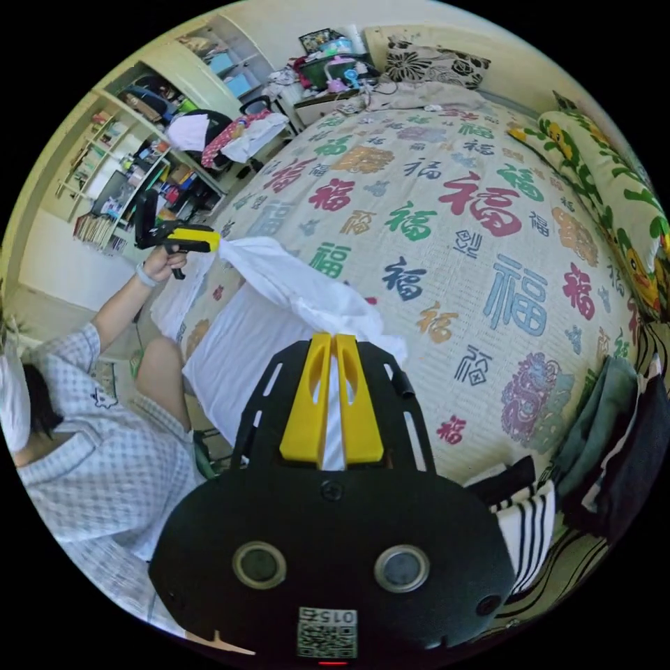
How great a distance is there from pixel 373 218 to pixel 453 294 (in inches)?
10.39

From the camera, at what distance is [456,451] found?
27.3 cm

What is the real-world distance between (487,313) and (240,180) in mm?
2704

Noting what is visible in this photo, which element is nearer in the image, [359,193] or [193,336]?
[359,193]

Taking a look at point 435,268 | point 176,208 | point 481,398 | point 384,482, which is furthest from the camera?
point 176,208

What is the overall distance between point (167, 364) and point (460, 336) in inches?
34.08

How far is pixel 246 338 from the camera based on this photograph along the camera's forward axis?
0.484 m

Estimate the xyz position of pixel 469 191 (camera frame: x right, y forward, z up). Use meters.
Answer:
(0.357, 0.349, 0.382)

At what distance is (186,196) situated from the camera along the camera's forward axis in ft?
5.226

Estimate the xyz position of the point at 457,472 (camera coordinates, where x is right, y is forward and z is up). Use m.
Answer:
(0.226, 0.262, -0.242)

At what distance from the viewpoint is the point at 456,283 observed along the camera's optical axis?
33.0cm

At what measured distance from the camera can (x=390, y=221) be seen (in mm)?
404

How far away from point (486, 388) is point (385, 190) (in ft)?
1.725

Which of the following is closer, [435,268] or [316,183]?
[435,268]

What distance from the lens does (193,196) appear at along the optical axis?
61.23 inches

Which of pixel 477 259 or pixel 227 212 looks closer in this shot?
pixel 477 259

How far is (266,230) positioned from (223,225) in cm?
30.7

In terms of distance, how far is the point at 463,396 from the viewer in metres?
0.290

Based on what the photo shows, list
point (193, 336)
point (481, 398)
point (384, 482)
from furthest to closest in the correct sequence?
1. point (193, 336)
2. point (481, 398)
3. point (384, 482)

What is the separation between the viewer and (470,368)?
0.973 feet

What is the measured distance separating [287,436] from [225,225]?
0.892 m

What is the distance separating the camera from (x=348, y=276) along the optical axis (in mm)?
413

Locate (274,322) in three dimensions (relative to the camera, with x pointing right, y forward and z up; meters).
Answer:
(-0.140, 0.459, 0.039)
